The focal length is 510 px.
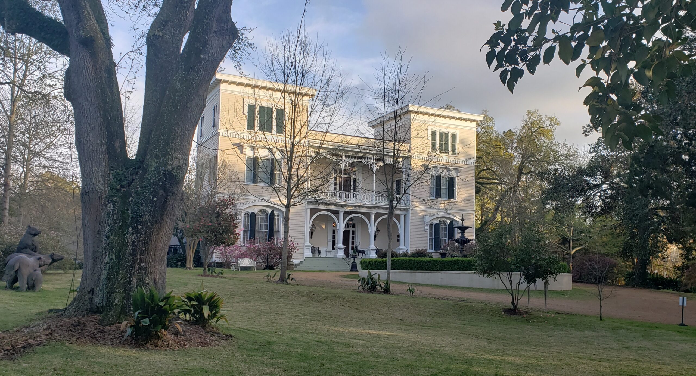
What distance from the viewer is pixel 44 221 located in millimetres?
23484

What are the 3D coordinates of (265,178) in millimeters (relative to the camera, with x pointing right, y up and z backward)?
(-4660, 516, -28891)

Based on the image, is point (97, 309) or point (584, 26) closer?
point (584, 26)

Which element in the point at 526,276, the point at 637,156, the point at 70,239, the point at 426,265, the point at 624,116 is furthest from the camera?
the point at 70,239

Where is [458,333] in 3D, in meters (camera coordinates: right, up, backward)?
(2.10, -2.76, -9.67)

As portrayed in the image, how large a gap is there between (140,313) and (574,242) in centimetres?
2824

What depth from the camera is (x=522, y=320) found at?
494 inches

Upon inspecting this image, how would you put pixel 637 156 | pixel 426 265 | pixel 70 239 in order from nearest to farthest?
pixel 637 156
pixel 426 265
pixel 70 239

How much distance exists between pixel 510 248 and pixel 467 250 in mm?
14333

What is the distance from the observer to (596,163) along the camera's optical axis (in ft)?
91.1

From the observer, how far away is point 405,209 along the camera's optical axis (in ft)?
111

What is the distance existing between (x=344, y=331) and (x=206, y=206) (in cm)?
1330

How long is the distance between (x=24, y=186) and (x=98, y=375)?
66.3 ft

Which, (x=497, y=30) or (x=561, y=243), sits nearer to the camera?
(x=497, y=30)

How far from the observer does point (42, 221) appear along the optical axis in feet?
76.1

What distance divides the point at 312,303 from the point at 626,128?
30.3ft

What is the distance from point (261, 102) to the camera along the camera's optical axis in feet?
83.6

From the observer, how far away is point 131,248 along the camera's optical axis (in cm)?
632

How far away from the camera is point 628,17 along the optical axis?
4605 millimetres

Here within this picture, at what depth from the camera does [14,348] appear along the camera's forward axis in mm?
5234

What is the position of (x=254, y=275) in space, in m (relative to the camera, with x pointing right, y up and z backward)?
(-3.56, -3.34, -19.36)

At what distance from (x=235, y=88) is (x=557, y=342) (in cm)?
2292

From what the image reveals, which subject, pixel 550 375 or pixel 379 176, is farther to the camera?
pixel 379 176
